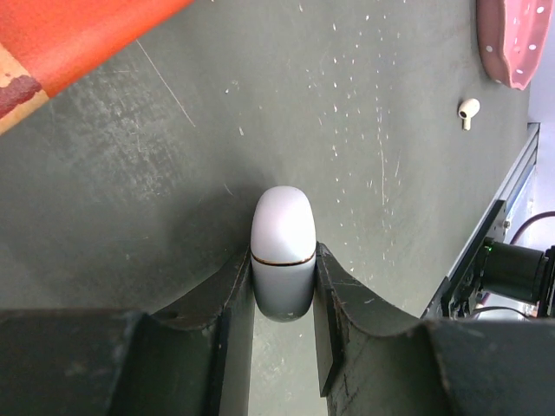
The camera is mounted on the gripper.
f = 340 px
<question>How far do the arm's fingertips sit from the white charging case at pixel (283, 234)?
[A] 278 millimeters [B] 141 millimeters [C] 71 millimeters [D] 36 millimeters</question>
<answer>[D]</answer>
